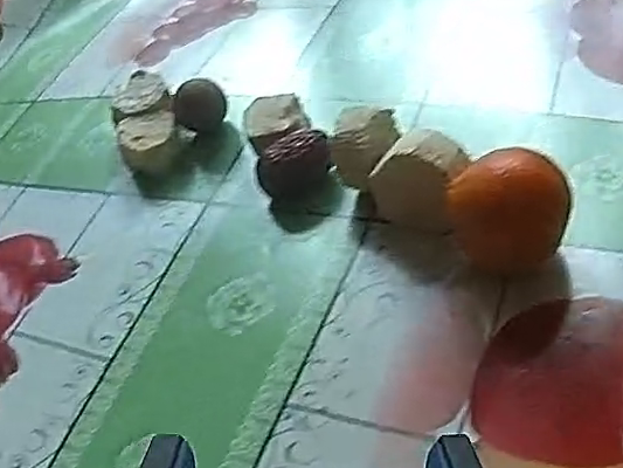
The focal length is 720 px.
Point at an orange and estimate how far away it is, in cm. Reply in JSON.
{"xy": [510, 201], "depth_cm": 18.0}
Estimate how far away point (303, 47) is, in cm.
30.3
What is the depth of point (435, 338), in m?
0.193
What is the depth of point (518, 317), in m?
0.189
